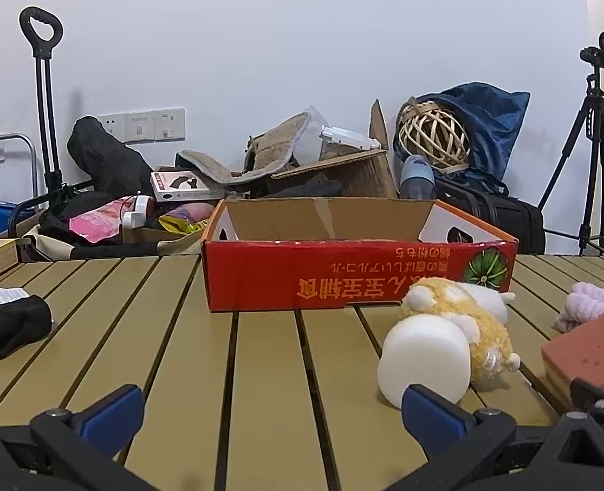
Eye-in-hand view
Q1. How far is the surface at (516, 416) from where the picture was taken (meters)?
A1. 0.236 m

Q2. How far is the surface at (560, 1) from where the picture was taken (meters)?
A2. 1.055 m

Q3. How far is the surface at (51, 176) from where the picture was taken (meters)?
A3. 0.806 m

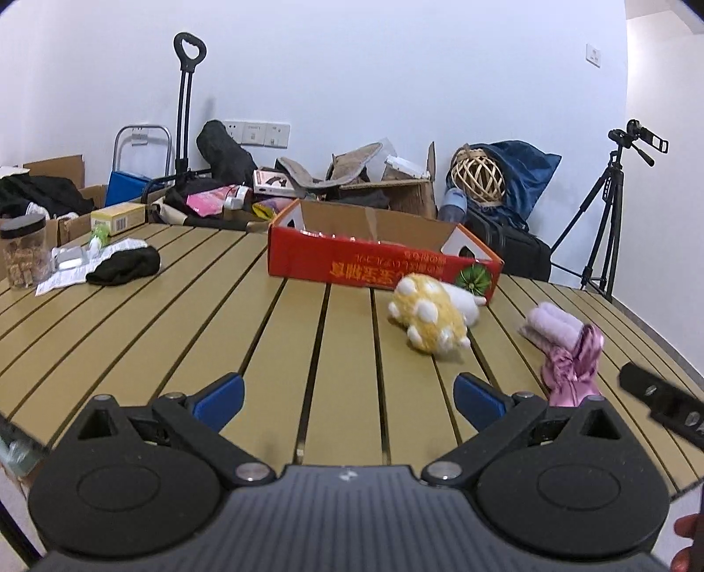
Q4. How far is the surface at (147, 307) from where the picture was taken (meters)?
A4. 0.328 m

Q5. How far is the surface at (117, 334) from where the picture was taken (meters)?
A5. 0.273 m

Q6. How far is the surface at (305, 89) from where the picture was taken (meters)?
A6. 0.997 m

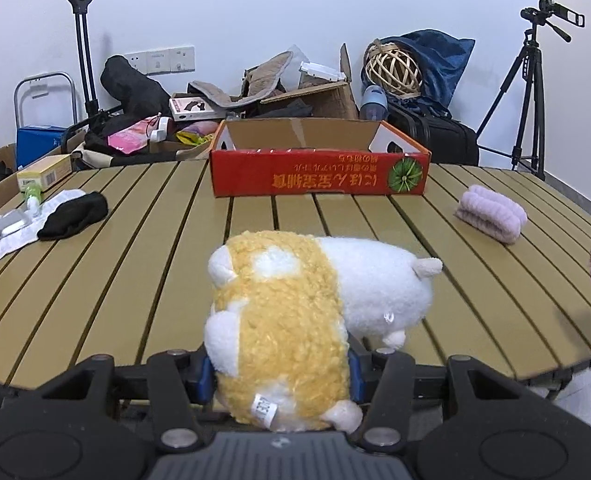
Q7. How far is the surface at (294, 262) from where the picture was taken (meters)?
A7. 0.142 m

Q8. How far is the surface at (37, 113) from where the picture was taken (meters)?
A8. 1.028 m

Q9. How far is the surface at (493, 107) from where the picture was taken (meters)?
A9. 1.039 m

